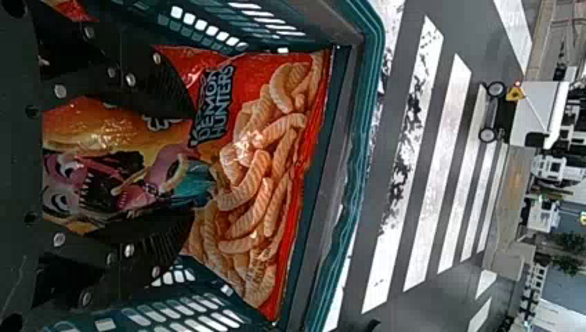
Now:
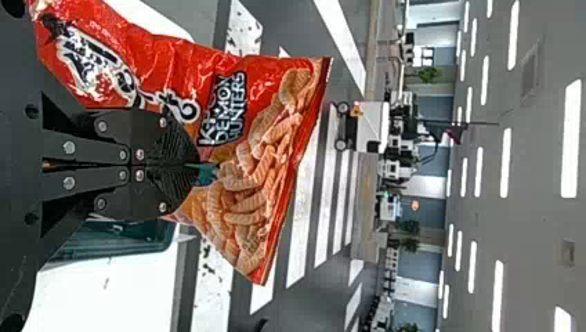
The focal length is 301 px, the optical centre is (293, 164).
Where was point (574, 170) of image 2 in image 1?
out of view
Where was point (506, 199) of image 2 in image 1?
out of view
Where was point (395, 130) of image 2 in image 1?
[568, 119]
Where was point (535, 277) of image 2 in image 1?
out of view
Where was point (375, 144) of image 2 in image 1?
[539, 136]
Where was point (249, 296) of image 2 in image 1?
[363, 294]
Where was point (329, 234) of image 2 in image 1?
[459, 237]
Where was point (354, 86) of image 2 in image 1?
[514, 61]
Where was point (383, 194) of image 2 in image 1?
[536, 198]
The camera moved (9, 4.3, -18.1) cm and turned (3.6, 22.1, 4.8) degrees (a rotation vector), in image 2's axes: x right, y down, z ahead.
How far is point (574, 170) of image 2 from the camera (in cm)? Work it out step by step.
Match in image 1: out of view, so can't triangulate
Depth ≈ 307.2 cm
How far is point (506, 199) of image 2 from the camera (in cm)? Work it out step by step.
Match in image 1: out of view, so can't triangulate
Depth ≈ 523.7 cm
